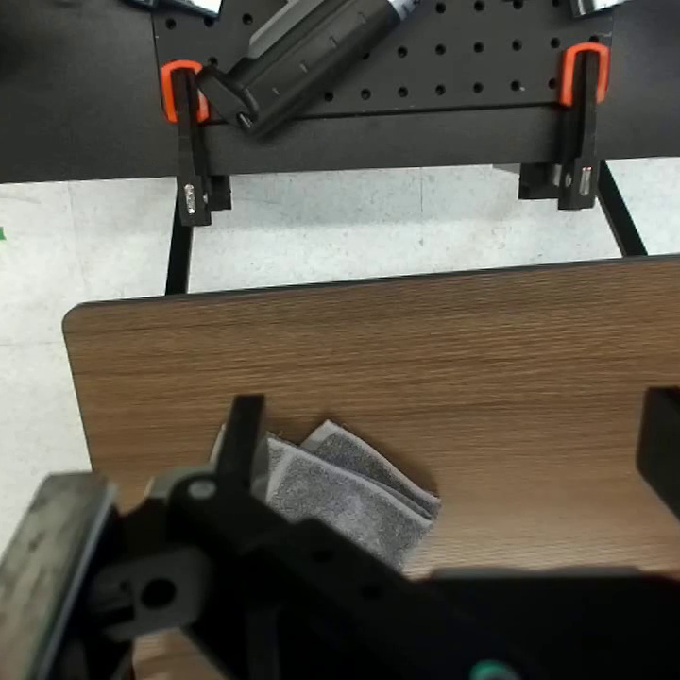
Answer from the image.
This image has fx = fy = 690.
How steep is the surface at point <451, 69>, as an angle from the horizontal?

0 deg

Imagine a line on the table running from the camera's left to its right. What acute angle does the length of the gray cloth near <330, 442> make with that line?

30 deg

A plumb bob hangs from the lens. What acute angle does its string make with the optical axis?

18 deg

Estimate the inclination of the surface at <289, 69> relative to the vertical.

79 deg

